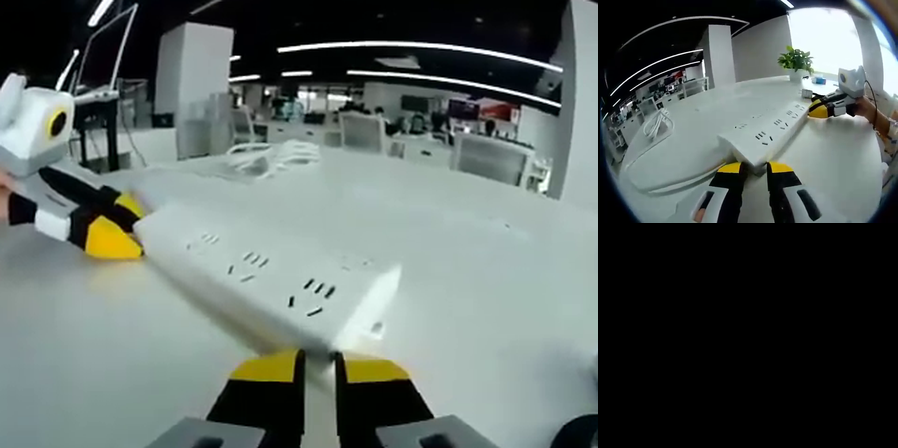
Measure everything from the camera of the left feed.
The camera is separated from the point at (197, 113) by 4.2 m.
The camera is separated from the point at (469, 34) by 2.9 m.
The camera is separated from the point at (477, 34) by 2.8 m.
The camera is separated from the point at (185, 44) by 3.7 m.
